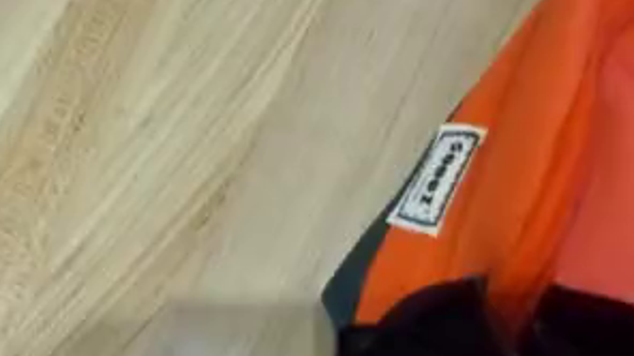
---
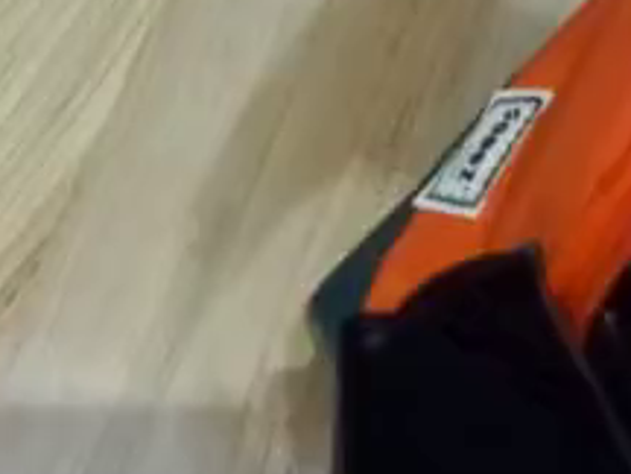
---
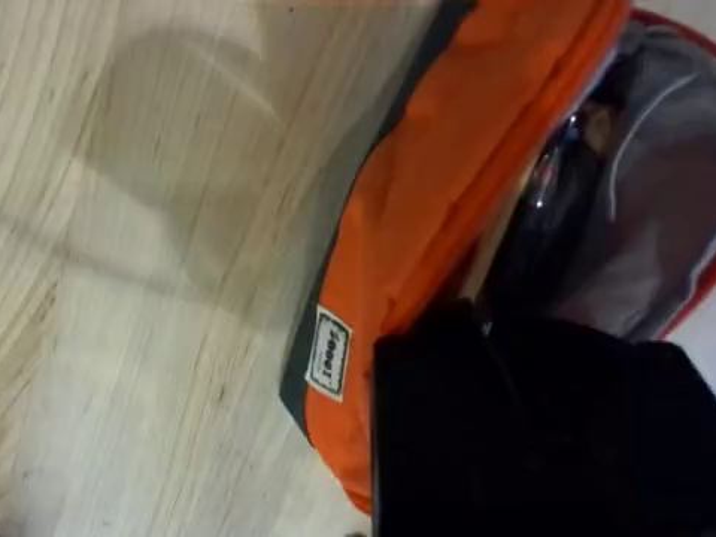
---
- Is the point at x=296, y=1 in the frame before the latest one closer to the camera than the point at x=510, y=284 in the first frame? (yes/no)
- No
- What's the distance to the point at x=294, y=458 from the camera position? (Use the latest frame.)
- 29.4 centimeters
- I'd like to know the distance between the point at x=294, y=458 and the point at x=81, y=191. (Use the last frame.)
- 17.2 centimeters
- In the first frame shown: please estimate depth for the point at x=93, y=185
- 28.8 centimeters
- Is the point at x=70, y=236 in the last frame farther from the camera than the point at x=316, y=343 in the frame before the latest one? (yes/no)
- No
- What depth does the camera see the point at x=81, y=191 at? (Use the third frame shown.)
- 21.6 centimeters
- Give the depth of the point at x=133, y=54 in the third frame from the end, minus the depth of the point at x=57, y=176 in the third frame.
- 9.1 centimeters
